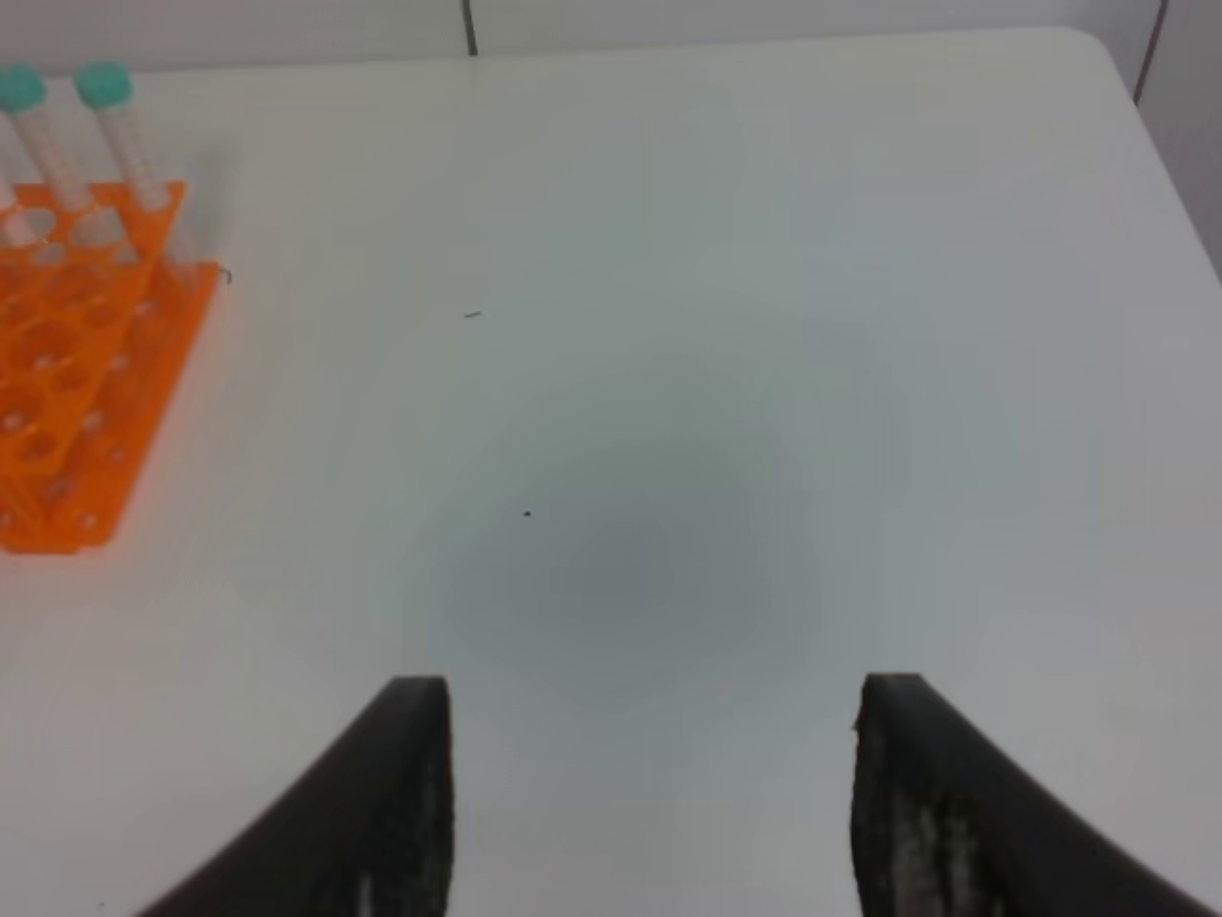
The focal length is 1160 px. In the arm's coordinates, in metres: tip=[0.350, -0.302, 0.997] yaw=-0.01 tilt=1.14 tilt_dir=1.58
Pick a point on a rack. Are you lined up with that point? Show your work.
Rack: pixel (77, 400)
Spot straight below the gripper: below the picture
Gap right in the picture ~ -0.202 m
Gap up in the picture ~ 0.262 m
Picture right, in the arm's axes = (cos(yaw), sin(yaw)) = (cos(-0.01), sin(-0.01)) = (1.000, -0.010)
Picture up, in the arm's axes = (-sin(yaw), cos(yaw)) = (0.010, 1.000)
Move = gap right * picture right + gap up * picture up = -0.202 * (1.000, -0.010) + 0.262 * (0.010, 1.000) = (-0.199, 0.264) m
Target = tip + move = (0.350, -0.302) + (-0.199, 0.264) = (0.151, -0.038) m
Distance to move = sqrt((-0.199)**2 + 0.264**2) = 0.331 m
Lined up (within 0.02 m)? 0.331 >= 0.02, so no
